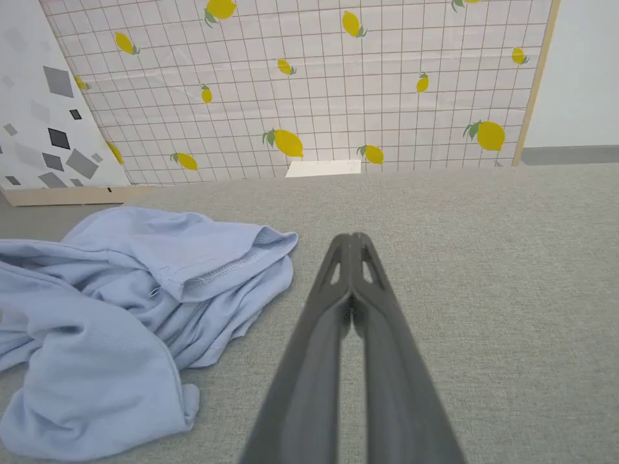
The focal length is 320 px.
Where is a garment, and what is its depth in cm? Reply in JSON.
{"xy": [127, 301], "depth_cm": 19.6}
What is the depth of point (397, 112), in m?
0.84
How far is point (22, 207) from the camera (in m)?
1.11
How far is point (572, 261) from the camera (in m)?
0.27
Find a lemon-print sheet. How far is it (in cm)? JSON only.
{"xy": [236, 88], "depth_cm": 82.9}
